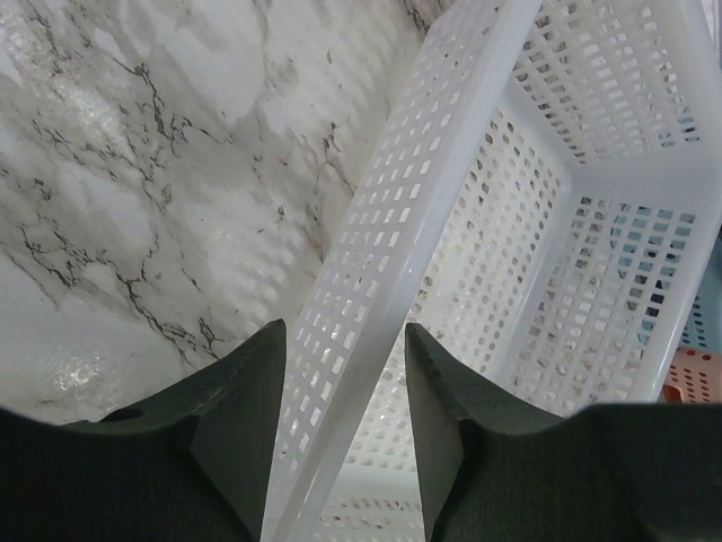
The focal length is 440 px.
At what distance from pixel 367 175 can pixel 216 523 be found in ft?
0.64

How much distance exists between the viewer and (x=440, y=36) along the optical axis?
0.24 meters

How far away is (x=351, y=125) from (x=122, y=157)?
11.4 centimetres

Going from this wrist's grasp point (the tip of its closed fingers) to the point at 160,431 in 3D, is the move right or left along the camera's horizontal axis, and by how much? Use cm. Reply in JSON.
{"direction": "left", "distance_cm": 2.1}

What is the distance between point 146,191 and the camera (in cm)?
18.5

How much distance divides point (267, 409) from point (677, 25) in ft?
0.87

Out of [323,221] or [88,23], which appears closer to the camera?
[88,23]

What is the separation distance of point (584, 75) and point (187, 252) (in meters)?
0.25

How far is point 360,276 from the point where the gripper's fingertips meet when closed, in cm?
5.3

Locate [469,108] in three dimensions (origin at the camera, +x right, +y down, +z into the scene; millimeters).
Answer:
(39, -62, 164)

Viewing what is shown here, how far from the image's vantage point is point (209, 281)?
0.21 m

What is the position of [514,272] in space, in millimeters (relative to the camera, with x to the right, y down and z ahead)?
(121, -3, 355)

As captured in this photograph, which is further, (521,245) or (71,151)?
(521,245)

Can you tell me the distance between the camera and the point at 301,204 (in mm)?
230

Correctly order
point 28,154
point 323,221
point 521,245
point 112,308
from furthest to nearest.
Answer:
1. point 521,245
2. point 323,221
3. point 112,308
4. point 28,154

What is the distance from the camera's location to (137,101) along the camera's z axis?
0.580 ft

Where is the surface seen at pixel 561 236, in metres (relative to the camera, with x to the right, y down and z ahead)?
(0.166, -0.034, 0.373)

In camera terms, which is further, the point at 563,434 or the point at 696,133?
the point at 696,133

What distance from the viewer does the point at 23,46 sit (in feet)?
0.50

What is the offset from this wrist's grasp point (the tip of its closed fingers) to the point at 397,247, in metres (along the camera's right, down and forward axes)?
(0.019, -0.030, 0.017)

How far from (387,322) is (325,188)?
105 mm

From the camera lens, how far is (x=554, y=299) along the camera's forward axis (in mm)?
359

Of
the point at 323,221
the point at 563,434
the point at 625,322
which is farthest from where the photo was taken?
the point at 625,322

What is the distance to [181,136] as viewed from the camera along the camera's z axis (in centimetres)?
18.9

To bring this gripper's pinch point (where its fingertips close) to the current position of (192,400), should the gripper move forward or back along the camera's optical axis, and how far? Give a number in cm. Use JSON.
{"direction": "back", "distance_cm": 6.6}

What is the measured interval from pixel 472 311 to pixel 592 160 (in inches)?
6.14

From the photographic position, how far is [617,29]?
0.766 ft
